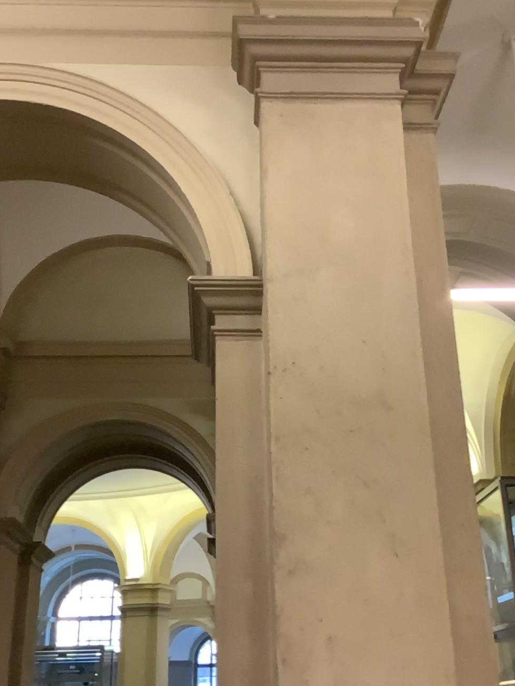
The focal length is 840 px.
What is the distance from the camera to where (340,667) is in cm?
245

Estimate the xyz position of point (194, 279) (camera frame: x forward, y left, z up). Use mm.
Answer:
(3193, 241, 241)

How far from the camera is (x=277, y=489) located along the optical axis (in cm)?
267

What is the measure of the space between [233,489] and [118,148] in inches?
61.9

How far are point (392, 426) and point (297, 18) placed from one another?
5.66 ft

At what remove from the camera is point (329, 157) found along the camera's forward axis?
10.5ft

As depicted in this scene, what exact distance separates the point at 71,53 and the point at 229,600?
2364 millimetres

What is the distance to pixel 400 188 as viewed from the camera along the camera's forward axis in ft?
10.3

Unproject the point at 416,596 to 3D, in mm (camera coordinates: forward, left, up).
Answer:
(2582, -495, -791)

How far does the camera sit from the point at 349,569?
257cm

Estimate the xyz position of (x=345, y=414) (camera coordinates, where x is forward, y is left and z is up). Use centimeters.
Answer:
(278, -29, -24)

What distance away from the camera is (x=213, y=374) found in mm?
3056

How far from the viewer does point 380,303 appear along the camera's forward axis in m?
2.93

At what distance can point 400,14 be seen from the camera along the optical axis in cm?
349

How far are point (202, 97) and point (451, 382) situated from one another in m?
1.57

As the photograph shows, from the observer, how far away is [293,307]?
2.93 m

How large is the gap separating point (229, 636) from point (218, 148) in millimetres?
1877
